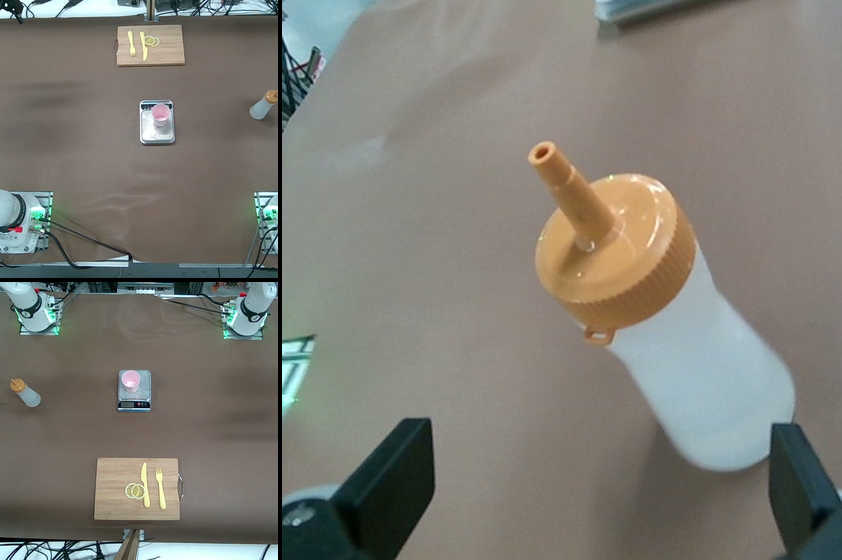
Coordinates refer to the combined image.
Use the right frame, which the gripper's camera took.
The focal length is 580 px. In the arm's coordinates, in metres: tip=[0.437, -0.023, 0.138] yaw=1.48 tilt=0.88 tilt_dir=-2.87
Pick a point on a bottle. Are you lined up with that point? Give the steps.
Bottle: at (671, 327)
Going straight down, the gripper lands at: (741, 531)
Gap right in the image ≈ 0.015 m (measured in the arm's xy plane; from this camera angle, the point appears left of the landing spot)
Gap up in the image ≈ 0.040 m
Image right, in the arm's axes = (cos(yaw), sin(yaw)) = (cos(1.48), sin(1.48)) = (0.091, 0.996)
Image up, in the arm's axes = (-sin(yaw), cos(yaw)) = (-0.996, 0.091)
Move = gap right × image right + gap up × image up = 0.015 × (0.091, 0.996) + 0.040 × (-0.996, 0.091) = (-0.038, 0.019) m
New position = tip + move = (0.437, -0.023) + (-0.038, 0.019) = (0.399, -0.004) m
Length of the move = √((-0.038)² + 0.019²) = 0.042 m
Lined up (within 0.02 m)? 0.042 ≥ 0.02, so no
